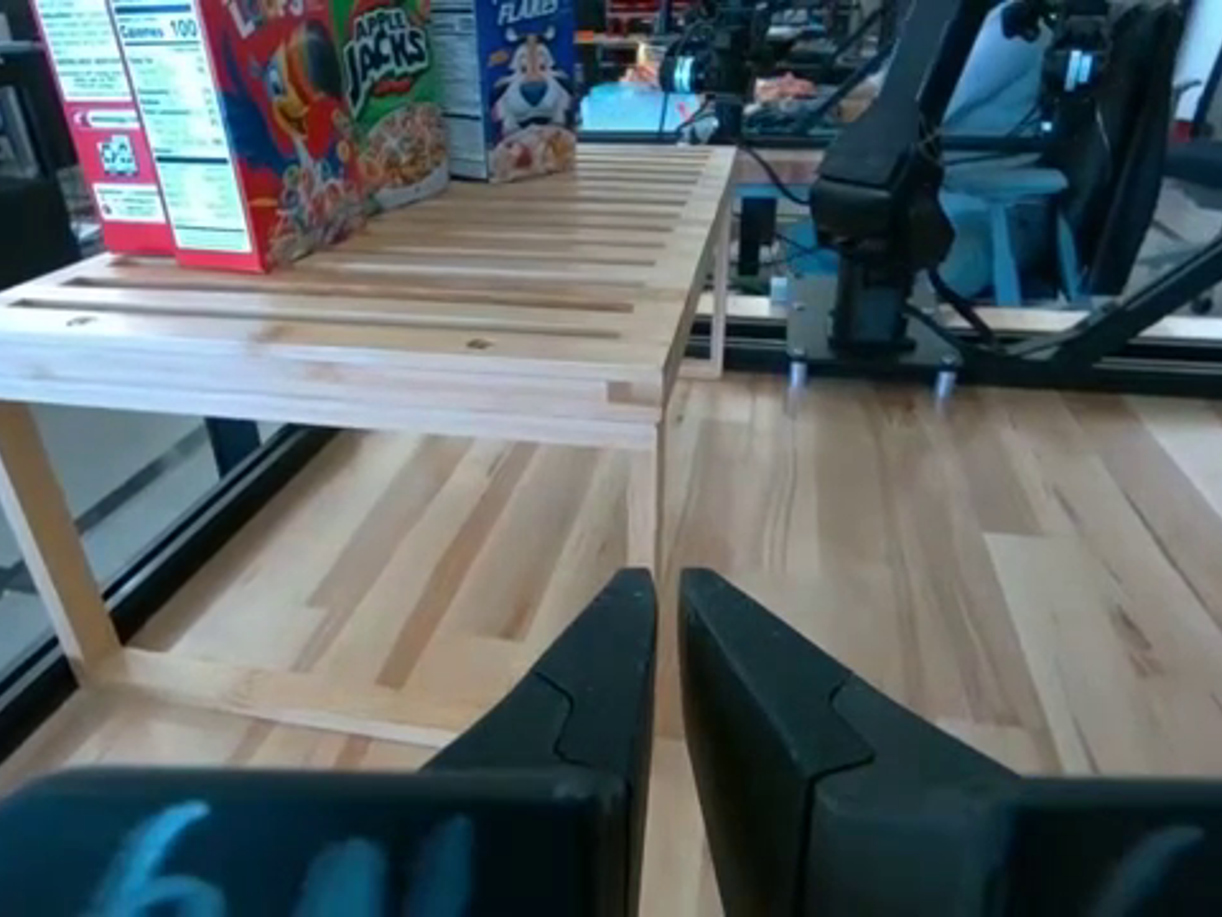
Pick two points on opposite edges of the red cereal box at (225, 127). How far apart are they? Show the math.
Actual size: about 7.6 cm
Endpoints: (151, 143), (343, 102)
Size in the image = sqrt((343 - 151)^2 + (143 - 102)^2) = 196 px
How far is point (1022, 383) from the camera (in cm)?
61.3
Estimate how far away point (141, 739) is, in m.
0.332
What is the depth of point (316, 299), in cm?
29.0
